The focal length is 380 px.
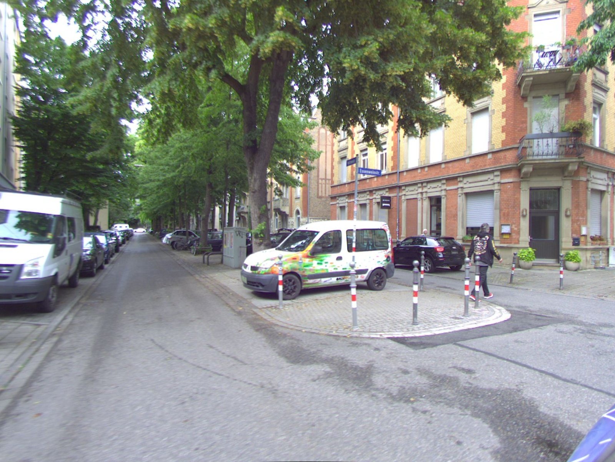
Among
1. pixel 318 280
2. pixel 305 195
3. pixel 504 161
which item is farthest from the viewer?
pixel 305 195

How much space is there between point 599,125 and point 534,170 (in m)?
4.23

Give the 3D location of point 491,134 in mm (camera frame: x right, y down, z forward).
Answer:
(8524, -4273, 17595)

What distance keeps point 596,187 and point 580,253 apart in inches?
142

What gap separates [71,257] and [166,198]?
28.7m

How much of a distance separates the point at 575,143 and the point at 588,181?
1660 mm

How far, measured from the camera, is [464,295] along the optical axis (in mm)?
9237

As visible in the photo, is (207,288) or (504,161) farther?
(504,161)

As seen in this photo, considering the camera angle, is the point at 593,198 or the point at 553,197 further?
the point at 553,197

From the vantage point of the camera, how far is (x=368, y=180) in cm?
2675

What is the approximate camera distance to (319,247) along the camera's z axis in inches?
340

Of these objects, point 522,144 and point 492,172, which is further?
point 492,172

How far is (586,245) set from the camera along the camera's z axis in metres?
15.7

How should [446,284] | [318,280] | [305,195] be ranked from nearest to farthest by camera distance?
1. [318,280]
2. [446,284]
3. [305,195]

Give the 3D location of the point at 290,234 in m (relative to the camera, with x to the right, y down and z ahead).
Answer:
(-0.44, 0.09, 9.94)

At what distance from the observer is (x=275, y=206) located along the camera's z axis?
41.9 metres

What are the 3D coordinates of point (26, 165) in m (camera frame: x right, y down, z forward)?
(-22.29, -4.99, 30.31)

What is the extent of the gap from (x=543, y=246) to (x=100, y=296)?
55.1 ft

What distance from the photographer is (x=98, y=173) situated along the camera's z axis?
92.4ft

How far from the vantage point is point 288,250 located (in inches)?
360

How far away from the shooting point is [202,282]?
11.3 metres

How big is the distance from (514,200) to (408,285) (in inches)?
340

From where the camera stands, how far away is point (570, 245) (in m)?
15.7
